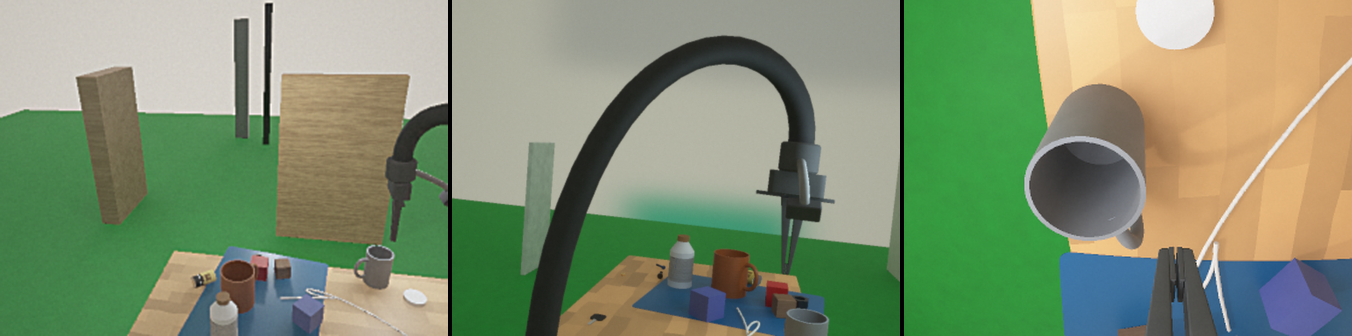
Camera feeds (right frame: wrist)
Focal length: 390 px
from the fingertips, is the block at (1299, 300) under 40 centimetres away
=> yes
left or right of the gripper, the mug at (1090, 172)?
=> left
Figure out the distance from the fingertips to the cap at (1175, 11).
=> 16.8 centimetres
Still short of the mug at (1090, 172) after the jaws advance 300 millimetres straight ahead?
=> no
